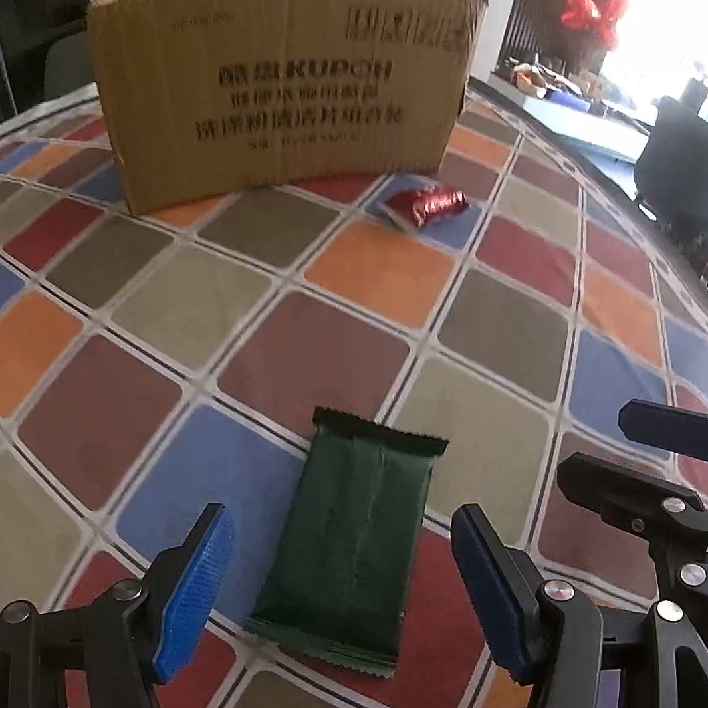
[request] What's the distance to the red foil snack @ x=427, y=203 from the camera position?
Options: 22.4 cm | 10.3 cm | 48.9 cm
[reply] 22.4 cm
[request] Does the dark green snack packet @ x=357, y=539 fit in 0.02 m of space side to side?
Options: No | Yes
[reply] No
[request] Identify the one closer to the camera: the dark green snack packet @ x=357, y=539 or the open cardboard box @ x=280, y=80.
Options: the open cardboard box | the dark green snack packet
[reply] the dark green snack packet
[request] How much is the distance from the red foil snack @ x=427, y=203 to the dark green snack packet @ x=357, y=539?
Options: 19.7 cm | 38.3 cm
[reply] 19.7 cm
